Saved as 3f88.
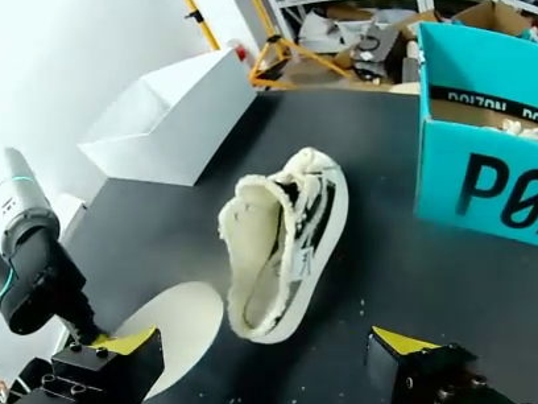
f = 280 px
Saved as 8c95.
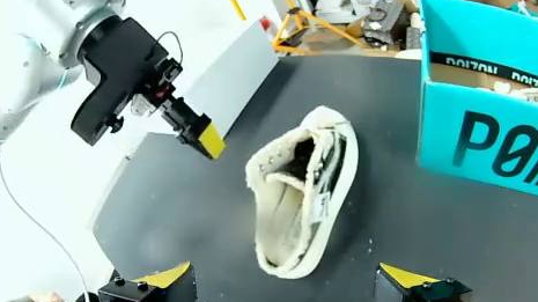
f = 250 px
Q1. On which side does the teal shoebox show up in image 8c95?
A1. right

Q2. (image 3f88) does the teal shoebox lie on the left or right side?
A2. right

